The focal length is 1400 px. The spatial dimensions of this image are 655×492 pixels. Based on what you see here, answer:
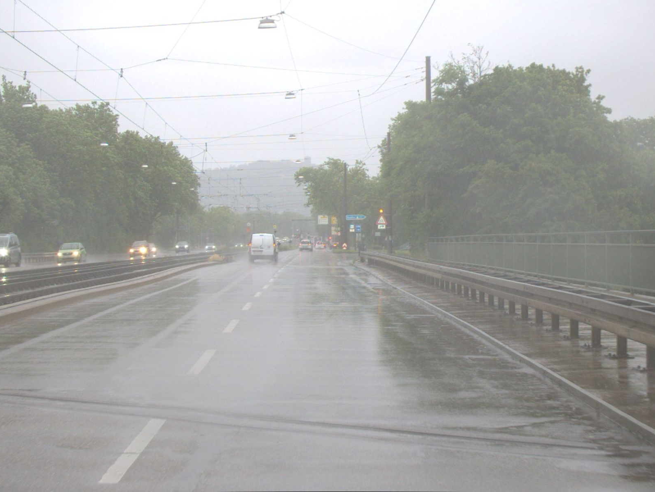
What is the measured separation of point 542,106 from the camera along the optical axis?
74.7 m

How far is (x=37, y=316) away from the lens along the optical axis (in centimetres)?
2305

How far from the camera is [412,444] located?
9.99 meters

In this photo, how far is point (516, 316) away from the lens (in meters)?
23.2

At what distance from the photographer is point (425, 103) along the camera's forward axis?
7894cm

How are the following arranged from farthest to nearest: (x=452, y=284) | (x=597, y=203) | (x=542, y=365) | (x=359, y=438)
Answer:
(x=597, y=203), (x=452, y=284), (x=542, y=365), (x=359, y=438)

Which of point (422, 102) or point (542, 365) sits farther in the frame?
point (422, 102)

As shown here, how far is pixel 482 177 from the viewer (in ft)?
245

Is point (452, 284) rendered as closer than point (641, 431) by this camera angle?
No

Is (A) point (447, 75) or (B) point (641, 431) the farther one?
(A) point (447, 75)

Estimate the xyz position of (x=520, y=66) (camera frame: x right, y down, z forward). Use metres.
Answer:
(10.50, -9.70, 76.36)

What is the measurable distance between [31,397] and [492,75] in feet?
218

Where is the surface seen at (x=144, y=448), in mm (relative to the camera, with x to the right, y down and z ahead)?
(-1295, 1425, 9955)

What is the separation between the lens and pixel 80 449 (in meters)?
9.75

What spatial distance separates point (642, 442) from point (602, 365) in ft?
14.7

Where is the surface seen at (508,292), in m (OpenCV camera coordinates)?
(2.90, 0.74, 22.48)

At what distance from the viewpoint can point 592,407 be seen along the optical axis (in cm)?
1236

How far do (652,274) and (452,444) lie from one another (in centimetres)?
1894

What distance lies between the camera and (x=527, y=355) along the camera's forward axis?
16.8 meters

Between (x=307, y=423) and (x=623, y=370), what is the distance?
14.8 feet

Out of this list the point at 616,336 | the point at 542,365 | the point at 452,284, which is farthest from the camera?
the point at 452,284

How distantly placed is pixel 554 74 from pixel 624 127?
6.20 metres

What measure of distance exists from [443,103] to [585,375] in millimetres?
63597
